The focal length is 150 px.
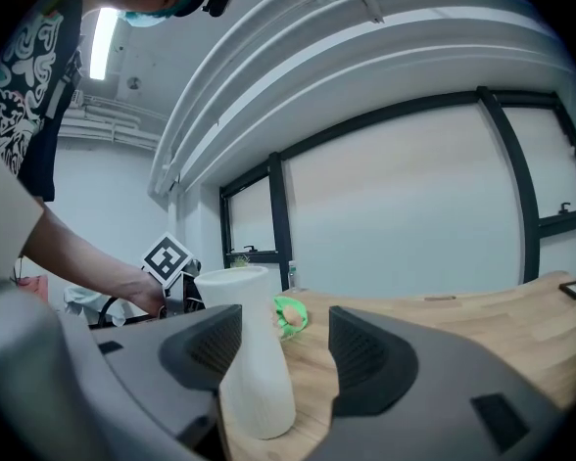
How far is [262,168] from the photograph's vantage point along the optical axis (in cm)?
135.8

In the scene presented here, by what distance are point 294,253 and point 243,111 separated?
1237 millimetres

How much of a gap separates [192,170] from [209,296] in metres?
2.064

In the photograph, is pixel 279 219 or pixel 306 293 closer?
pixel 306 293

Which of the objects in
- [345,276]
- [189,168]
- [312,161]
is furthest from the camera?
[189,168]

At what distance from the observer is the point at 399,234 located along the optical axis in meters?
0.788

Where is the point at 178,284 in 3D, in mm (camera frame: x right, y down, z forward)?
(-162, 79, 181)

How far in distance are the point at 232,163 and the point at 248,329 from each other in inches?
59.61

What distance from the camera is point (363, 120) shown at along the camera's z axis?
846mm

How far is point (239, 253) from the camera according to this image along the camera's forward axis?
1.597m

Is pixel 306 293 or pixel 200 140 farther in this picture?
pixel 200 140

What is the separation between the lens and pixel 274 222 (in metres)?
1.229

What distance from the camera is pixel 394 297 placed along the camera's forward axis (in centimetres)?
80.2

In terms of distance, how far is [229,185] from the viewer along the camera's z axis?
5.542 feet

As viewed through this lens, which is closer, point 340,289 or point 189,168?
point 340,289

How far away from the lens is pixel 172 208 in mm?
1800

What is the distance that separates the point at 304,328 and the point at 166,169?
99.24 inches

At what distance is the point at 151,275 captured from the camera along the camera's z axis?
6.79 inches

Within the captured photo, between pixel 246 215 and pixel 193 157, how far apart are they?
0.979 metres

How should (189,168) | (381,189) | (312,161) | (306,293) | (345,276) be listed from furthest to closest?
(189,168), (312,161), (345,276), (381,189), (306,293)

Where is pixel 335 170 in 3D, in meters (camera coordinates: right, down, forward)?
(0.349, -0.442, 1.026)

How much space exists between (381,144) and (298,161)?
0.665 m

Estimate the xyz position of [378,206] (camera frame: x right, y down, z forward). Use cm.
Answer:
(57.9, -16.0, 86.0)
